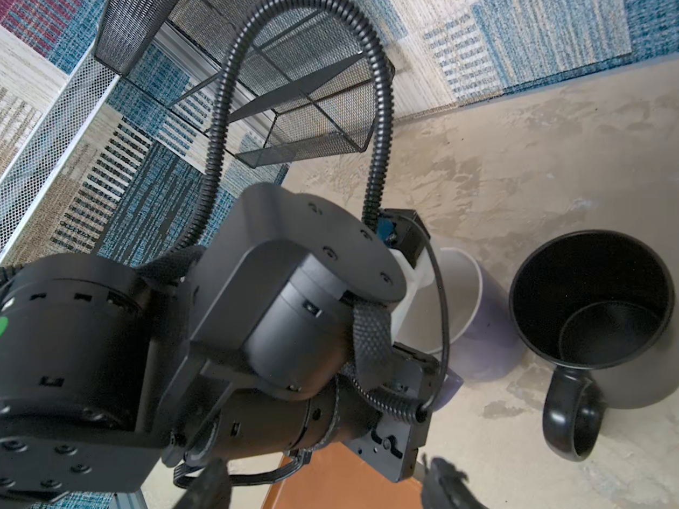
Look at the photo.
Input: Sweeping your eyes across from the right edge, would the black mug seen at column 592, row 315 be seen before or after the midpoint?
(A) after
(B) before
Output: (B) before
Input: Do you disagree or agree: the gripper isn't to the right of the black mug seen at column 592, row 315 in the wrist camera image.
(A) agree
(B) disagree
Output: (A) agree
